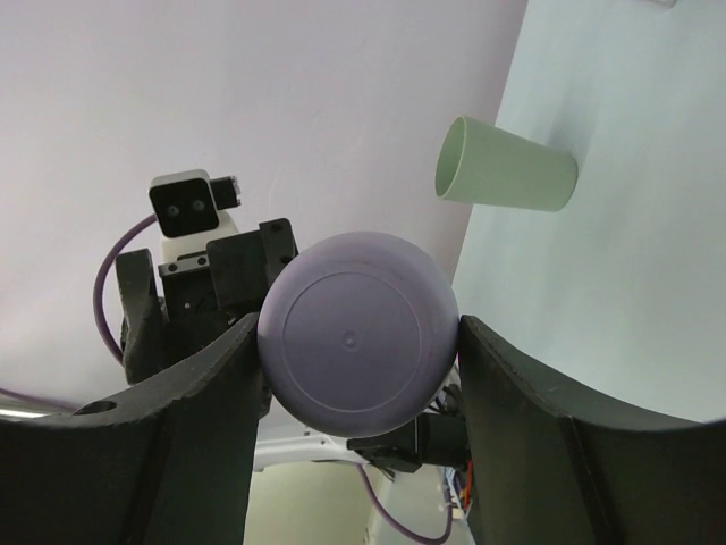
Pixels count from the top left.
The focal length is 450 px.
How far away from the viewer does point [548, 132] sit? Roughly is fine.
524 millimeters
Which is at less depth: point [115, 89] or point [363, 287]?
point [363, 287]
which one closer to camera, point [623, 249] or point [310, 399]?
point [310, 399]
camera distance: point [364, 120] less than point [111, 433]?
no
In three-dimensional space, how far apart are point [363, 287] and point [623, 249]? Roughly is fine.
321 millimeters
